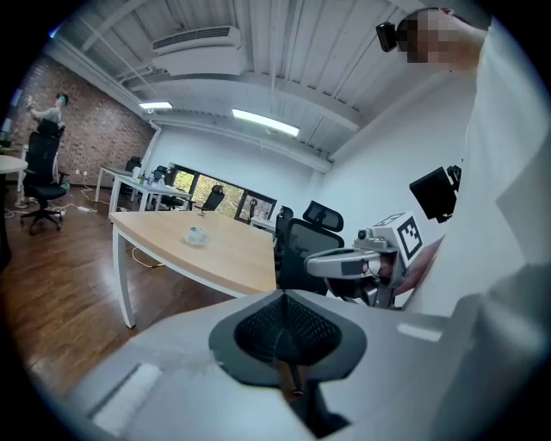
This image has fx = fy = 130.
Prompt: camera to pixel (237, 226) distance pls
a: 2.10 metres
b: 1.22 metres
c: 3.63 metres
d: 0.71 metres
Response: b

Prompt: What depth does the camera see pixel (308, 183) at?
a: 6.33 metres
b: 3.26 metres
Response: b

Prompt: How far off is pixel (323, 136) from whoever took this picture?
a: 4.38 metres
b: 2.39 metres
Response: b

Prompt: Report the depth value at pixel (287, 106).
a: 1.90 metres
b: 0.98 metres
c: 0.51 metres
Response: a

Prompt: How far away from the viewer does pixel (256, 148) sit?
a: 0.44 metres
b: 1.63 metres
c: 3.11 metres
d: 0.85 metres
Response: c

